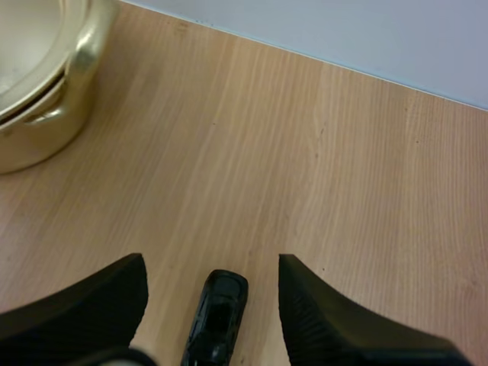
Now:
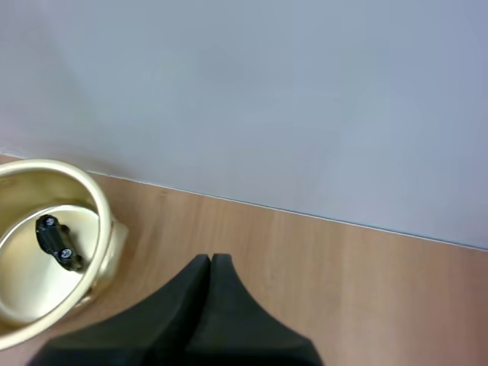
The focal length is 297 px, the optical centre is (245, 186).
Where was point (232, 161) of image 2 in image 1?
out of view
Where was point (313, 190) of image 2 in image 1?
[394, 17]
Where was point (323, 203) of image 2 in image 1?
[394, 51]
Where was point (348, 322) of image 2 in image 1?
[410, 195]
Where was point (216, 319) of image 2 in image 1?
on the gripper
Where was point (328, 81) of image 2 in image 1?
out of view
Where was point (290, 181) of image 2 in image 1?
out of view
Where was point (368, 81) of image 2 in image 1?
out of view
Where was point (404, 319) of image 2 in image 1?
[473, 198]
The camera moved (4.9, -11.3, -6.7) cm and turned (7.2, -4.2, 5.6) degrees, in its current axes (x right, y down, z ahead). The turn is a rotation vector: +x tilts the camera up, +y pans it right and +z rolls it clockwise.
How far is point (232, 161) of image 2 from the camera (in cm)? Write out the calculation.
Match in image 1: out of view, so can't triangulate
Estimated depth ~ 27.3 cm
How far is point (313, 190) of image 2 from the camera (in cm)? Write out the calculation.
Match in image 1: (394, 17)
Lens distortion: small
With the camera's turn undone = (394, 17) rotated by (-7.2, 4.2, -5.6) degrees = (396, 44)
Shift in y = 44 - 190 = -146 px
Pixels from centre = 44 - 186 = -142 px
Depth = (focal length * move down - pixels from centre * move ahead) / shift = (297 * (-11.3) - (-142) * (-6.7)) / (-146) = (-3356.1 - 951.4) / (-146) = -4307.5 / (-146) = 29.5 cm
